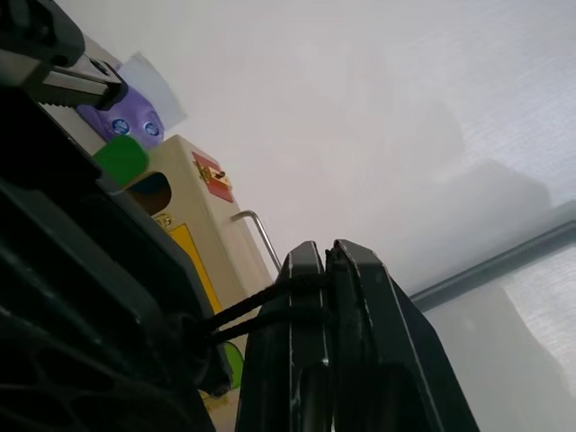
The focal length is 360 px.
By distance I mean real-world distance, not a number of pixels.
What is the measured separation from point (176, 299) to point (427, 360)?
0.060 meters

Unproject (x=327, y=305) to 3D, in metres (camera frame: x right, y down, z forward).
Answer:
(0.009, 0.018, 0.071)

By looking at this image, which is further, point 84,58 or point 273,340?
point 84,58

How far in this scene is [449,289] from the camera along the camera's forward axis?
64.6 centimetres

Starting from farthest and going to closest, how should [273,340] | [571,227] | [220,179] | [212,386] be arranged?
1. [571,227]
2. [220,179]
3. [212,386]
4. [273,340]

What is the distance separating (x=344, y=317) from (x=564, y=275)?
724mm

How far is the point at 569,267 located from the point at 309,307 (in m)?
0.728

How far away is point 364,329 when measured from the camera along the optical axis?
2.48 inches

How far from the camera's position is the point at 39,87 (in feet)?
0.312

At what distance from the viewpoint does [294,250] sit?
9.2cm

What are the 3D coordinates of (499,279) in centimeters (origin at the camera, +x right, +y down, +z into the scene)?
(38.8, 11.4, 63.4)

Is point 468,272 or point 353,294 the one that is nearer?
point 353,294

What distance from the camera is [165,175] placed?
38.6 cm

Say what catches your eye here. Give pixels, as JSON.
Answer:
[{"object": "cords", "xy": [245, 305]}]

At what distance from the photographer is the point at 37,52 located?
85 millimetres

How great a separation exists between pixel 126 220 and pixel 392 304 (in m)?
0.068

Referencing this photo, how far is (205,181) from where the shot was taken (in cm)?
40.3

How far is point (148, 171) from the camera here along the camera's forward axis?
385mm
